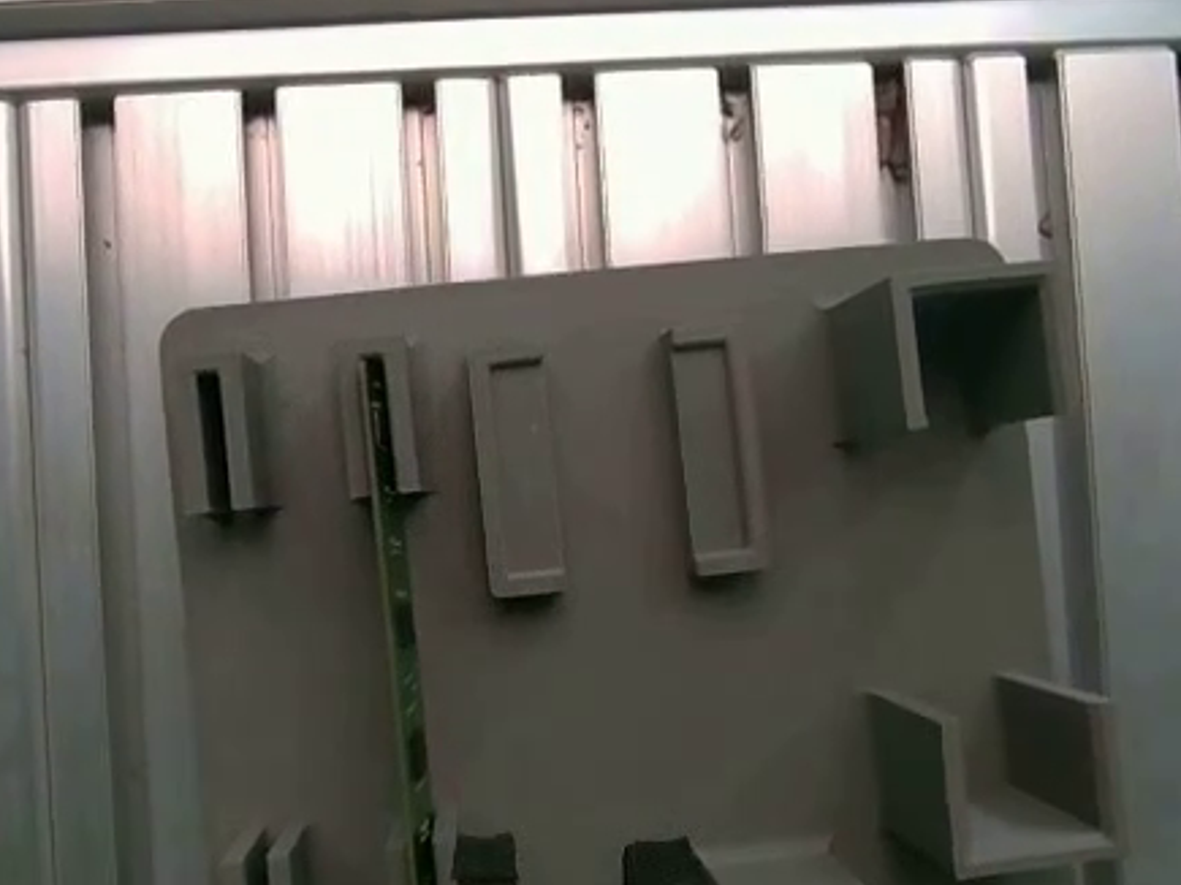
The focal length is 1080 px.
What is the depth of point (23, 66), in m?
0.263
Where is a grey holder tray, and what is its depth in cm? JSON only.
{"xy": [680, 563], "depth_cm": 25.7}
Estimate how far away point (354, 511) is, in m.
0.255
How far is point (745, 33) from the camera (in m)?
0.270
